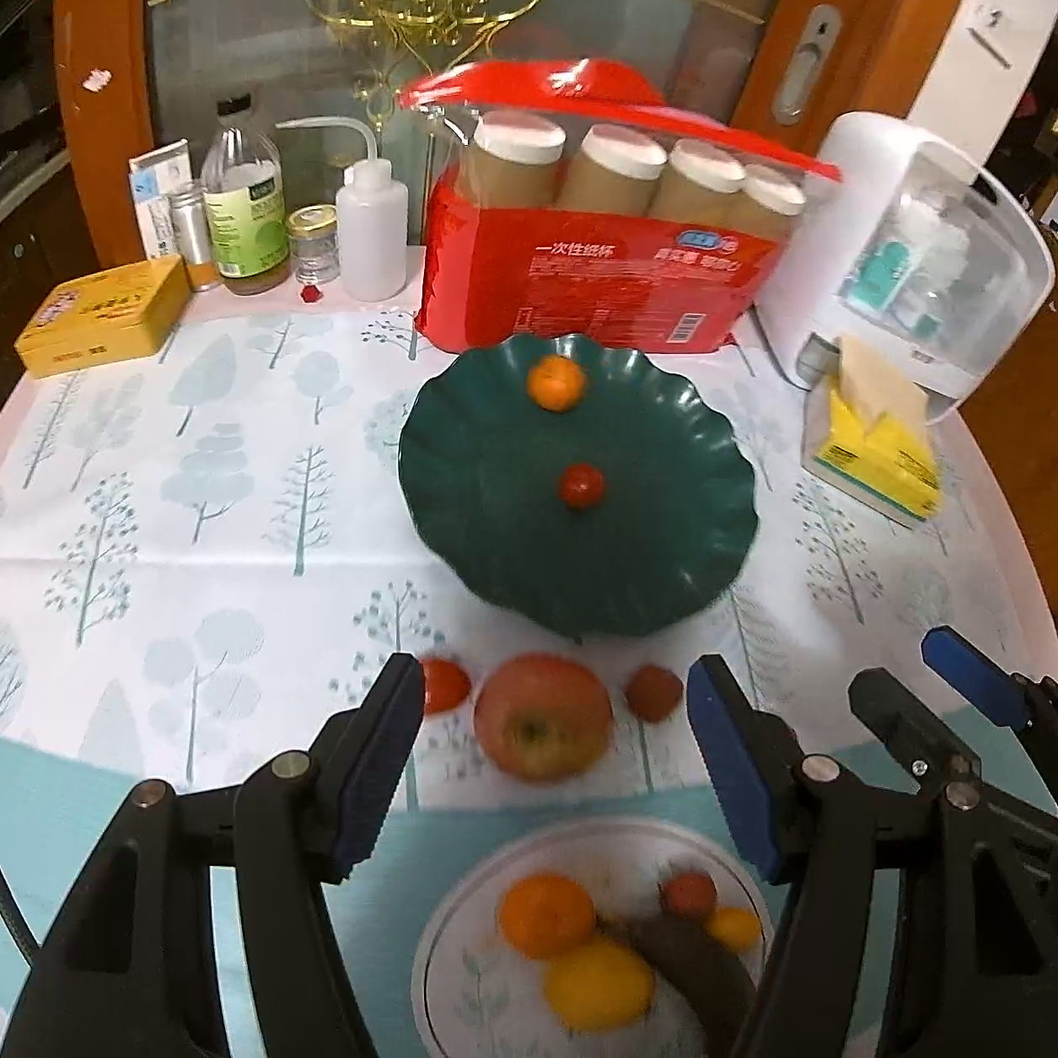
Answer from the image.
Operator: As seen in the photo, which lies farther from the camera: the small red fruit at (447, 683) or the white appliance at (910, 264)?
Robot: Comparing how far the small red fruit at (447, 683) and the white appliance at (910, 264) are from the camera, the farther is the white appliance.
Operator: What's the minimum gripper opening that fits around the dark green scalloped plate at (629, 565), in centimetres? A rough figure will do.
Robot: In reality, the dark green scalloped plate at (629, 565) is 24 cm wide.
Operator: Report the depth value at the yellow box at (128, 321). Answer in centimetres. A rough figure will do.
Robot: The yellow box at (128, 321) lies at roughly 31 cm from the camera.
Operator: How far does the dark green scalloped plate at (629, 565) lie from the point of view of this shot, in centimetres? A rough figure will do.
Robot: The range from the camera to the dark green scalloped plate at (629, 565) is 32 cm.
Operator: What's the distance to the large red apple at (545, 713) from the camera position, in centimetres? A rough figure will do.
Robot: Along the camera's viewing axis, the large red apple at (545, 713) is 22 cm out.
